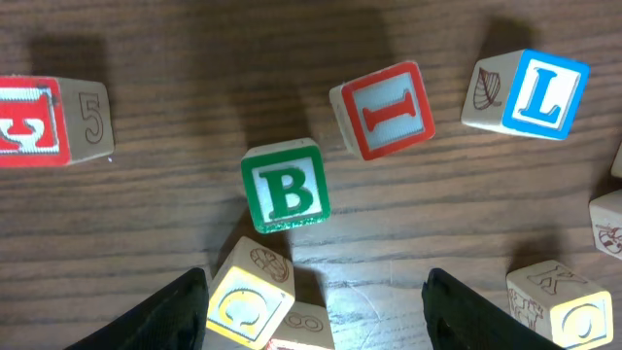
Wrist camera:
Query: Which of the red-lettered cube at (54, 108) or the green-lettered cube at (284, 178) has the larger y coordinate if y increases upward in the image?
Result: the red-lettered cube
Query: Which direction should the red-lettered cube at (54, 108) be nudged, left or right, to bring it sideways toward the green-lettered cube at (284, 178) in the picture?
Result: right
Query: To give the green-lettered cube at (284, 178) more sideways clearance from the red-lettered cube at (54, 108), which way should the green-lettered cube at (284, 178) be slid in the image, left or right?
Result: right
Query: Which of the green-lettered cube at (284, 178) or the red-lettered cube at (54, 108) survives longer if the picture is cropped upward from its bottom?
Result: the red-lettered cube
